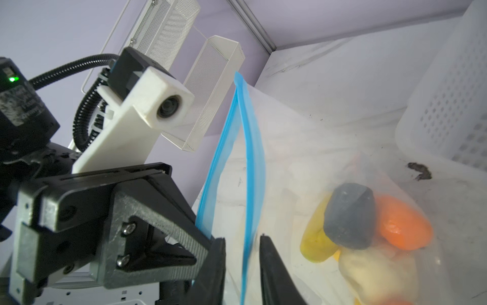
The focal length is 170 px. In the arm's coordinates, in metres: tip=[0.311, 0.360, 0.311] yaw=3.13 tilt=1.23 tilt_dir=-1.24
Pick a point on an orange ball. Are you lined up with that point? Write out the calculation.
Orange ball: at (403, 226)
Going straight down, the gripper lands at: (350, 263)
Offset right in the image ~ 0.067 m
Offset up in the image ~ 0.030 m
Image right, in the arm's axes = (cos(yaw), sin(yaw)) = (cos(3.13), sin(3.13)) = (-1.000, 0.012)
Image up, in the arm's axes = (-sin(yaw), cos(yaw)) = (-0.012, -1.000)
Move = offset right * image right + offset up * image up = 0.067 * (-1.000, 0.012) + 0.030 * (-0.012, -1.000) = (-0.067, -0.029) m
Target = tip + move = (0.311, 0.360) + (-0.067, -0.029) = (0.244, 0.331) m
Distance to move = sqrt((-0.067)**2 + (-0.029)**2) = 0.073 m
Lined up (within 0.02 m)? 0.073 >= 0.02, so no
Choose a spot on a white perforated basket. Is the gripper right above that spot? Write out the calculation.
White perforated basket: at (442, 126)
Going straight down, the gripper lands at: (350, 263)
Offset right in the image ~ 0.155 m
Offset up in the image ~ 0.144 m
Image right, in the arm's axes = (cos(yaw), sin(yaw)) = (cos(3.13), sin(3.13)) = (-1.000, 0.012)
Image up, in the arm's axes = (-sin(yaw), cos(yaw)) = (-0.012, -1.000)
Move = offset right * image right + offset up * image up = 0.155 * (-1.000, 0.012) + 0.144 * (-0.012, -1.000) = (-0.157, -0.142) m
Target = tip + move = (0.311, 0.360) + (-0.157, -0.142) = (0.154, 0.218) m
Distance to move = sqrt((-0.157)**2 + (-0.142)**2) = 0.212 m
Lined up (within 0.02 m)? 0.212 >= 0.02, so no
